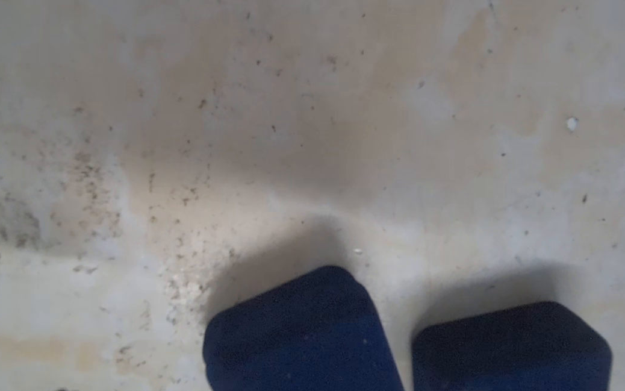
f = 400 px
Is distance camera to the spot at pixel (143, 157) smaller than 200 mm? yep
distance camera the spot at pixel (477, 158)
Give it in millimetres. 133 mm
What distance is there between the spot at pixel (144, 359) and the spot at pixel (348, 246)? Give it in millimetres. 77 mm
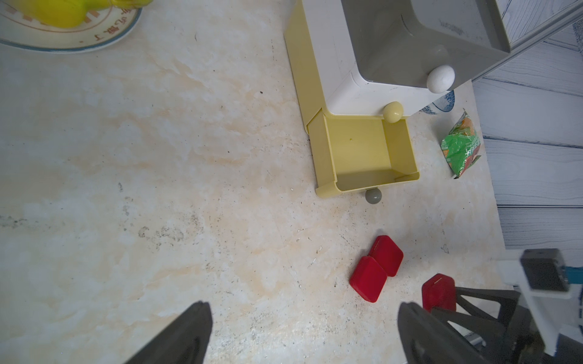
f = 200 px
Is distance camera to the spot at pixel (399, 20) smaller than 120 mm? nope
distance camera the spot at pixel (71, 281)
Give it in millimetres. 207 mm
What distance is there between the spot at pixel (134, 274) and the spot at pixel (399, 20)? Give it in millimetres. 366 mm
